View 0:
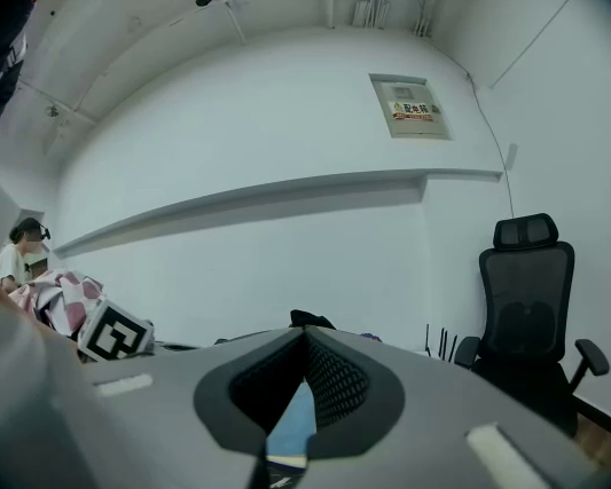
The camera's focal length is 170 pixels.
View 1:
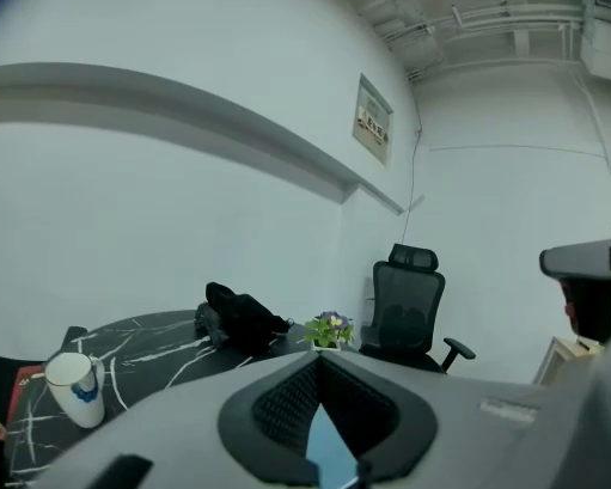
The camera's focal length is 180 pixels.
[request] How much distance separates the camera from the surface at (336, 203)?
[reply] ~1135 mm
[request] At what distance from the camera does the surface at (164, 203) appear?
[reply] ~573 mm
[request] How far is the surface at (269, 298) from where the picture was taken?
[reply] ~900 mm
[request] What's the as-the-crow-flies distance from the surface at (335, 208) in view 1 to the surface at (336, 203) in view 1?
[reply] ~33 mm
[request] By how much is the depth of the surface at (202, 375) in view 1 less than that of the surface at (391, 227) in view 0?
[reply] 646 mm
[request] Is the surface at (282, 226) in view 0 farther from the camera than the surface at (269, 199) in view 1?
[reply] yes
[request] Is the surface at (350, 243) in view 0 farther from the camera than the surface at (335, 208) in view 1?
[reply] no
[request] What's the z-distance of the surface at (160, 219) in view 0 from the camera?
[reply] ~1049 mm
